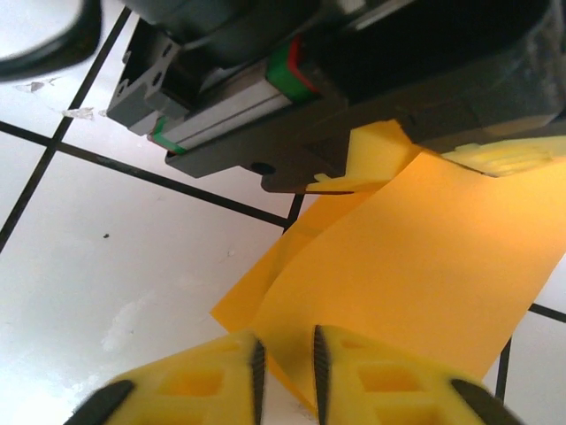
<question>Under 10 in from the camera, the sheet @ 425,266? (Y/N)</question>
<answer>Y</answer>
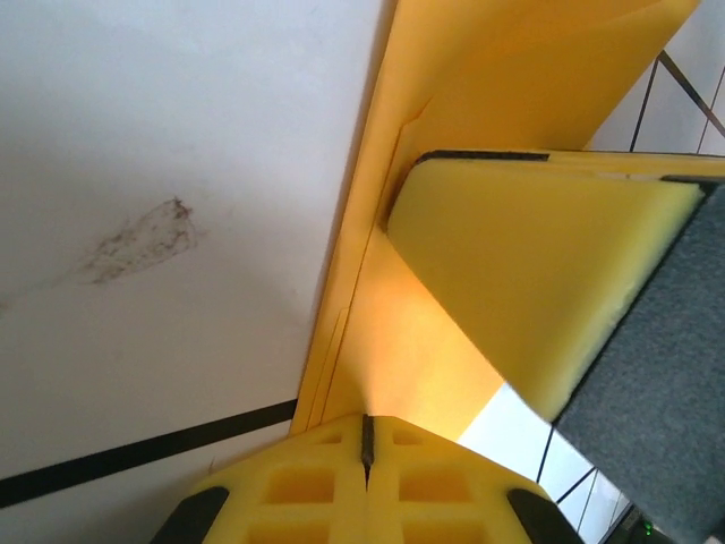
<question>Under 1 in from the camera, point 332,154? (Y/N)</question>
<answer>N</answer>
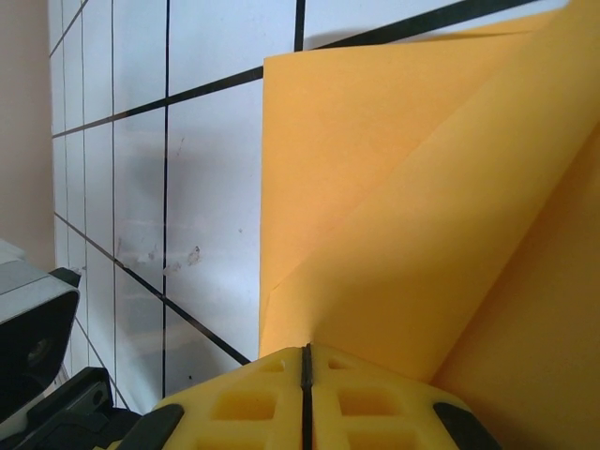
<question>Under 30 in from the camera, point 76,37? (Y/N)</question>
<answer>Y</answer>
